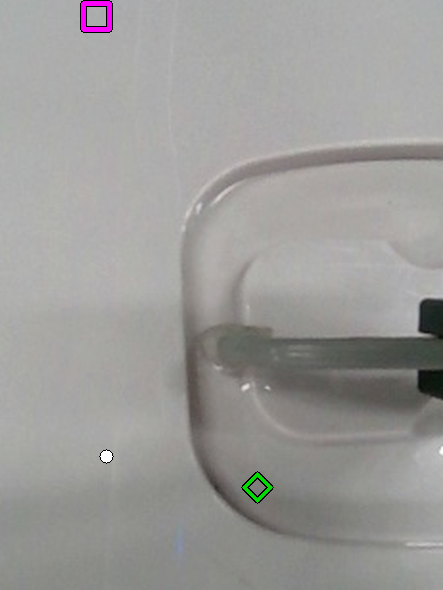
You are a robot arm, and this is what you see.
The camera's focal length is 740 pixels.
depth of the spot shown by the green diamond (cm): 17.4
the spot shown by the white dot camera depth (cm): 16.1
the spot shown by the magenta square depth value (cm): 18.8
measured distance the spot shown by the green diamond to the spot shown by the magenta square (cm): 12.3
